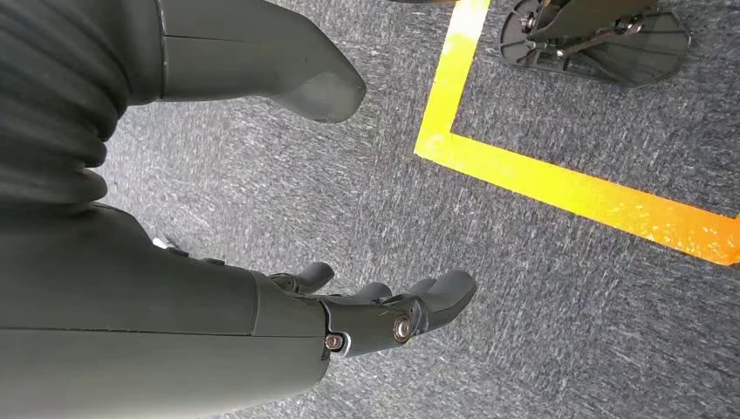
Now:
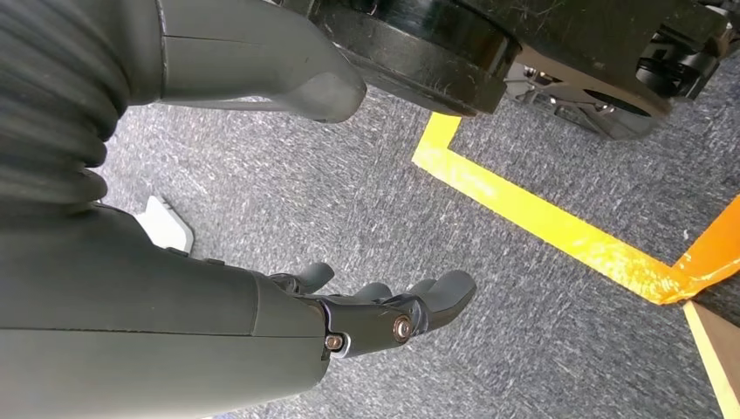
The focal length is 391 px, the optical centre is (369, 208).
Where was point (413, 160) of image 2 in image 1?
[415, 151]
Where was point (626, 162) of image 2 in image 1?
[656, 109]
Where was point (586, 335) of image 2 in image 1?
[645, 315]
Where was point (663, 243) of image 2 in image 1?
[719, 193]
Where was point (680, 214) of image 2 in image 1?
[733, 155]
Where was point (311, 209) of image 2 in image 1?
[315, 224]
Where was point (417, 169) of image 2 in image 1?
[421, 161]
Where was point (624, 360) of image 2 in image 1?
[696, 337]
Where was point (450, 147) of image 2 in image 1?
[453, 130]
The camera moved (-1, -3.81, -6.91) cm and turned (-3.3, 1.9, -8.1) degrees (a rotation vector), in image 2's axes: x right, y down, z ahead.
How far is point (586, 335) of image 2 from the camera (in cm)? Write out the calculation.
Same point in image 1: (645, 315)
Lens distortion: small
Corrected for the turn = (645, 315) rotated by (3.3, -1.9, 8.1) degrees = (606, 324)
Parallax in x = 606 - 586 = 20 px
Pixels from centre = 606 - 369 = 237 px
Depth = (focal length * move right - pixels from centre * move ahead) / parallax = (391 * (-1) - 237 * (-6.91)) / 20 = (-391 - (-1637.67)) / 20 = 1246.67 / 20 = 62.3 cm
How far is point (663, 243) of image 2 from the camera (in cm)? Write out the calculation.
Same point in image 1: (719, 193)
Lens distortion: small
Corrected for the turn = (719, 193) rotated by (3.3, -1.9, 8.1) degrees = (697, 218)
Parallax in x = 697 - 663 = 34 px
Pixels from centre = 697 - 369 = 328 px
Depth = (focal length * move right - pixels from centre * move ahead) / parallax = (391 * (-1) - 328 * (-6.91)) / 34 = (-391 - (-2266.48)) / 34 = 1875.48 / 34 = 55.2 cm
